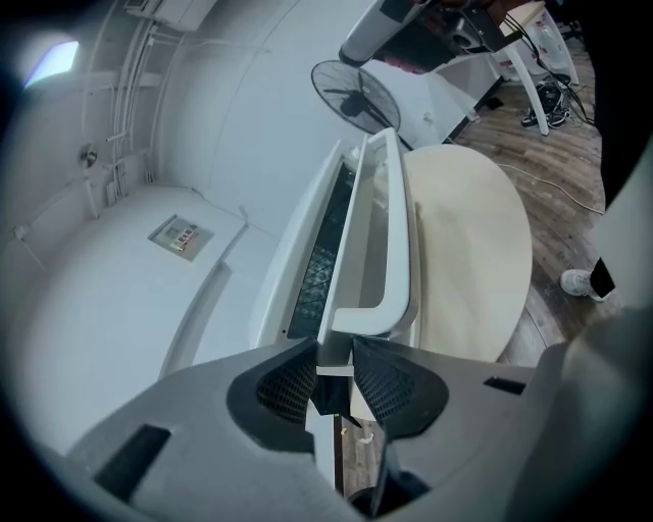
farther from camera (the point at (280, 146) vs the point at (242, 342)) ... point at (280, 146)
farther from camera (the point at (214, 342) vs the point at (192, 248)) ... point at (192, 248)
farther from camera (the point at (437, 188) vs the point at (211, 190)) ... point at (211, 190)
the point at (290, 304) distance from viewpoint (mm) ... 140
